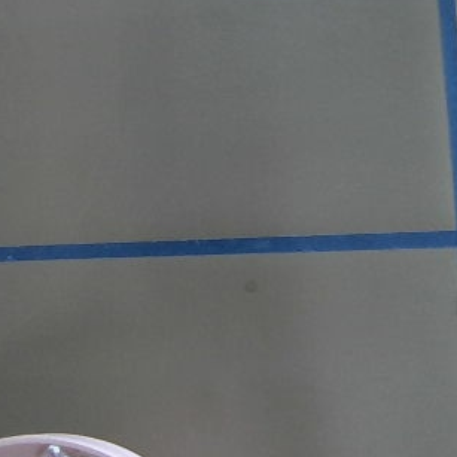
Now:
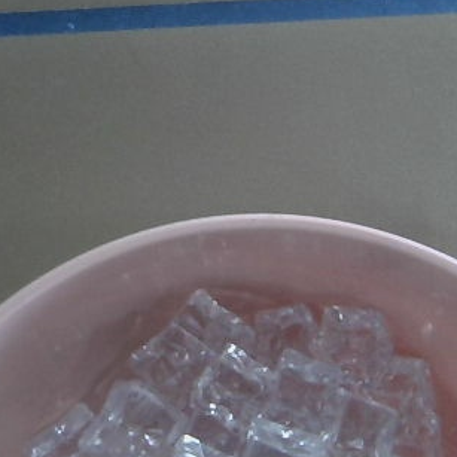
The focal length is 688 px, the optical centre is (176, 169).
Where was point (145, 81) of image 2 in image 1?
[52, 293]
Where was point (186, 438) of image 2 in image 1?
out of view
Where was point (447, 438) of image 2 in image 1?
out of view
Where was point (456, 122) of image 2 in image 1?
[238, 326]
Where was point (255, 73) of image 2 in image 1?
[117, 290]
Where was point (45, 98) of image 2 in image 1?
out of view
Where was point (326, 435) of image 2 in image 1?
out of view
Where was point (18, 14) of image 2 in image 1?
out of view
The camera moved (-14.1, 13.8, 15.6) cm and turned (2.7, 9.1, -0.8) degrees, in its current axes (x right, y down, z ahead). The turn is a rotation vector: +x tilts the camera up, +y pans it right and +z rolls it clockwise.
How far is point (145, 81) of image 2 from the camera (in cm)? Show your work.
Same point in image 1: (52, 293)
Lens distortion: small
With the camera's turn undone = (52, 293) rotated by (-2.7, -9.1, 0.8) degrees = (-69, 330)
Shift in y = 330 - 81 = 249 px
Pixels from centre = 330 - 169 = 161 px
Depth = (focal length * move down - pixels from centre * move ahead) / shift = (688 * 13.8 - 161 * 15.6) / 249 = (9494.4 - 2511.6) / 249 = 6982.8 / 249 = 28.0 cm
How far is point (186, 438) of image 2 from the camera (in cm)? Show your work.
Same point in image 1: out of view, so can't triangulate
Depth by eye ~ 20.8 cm
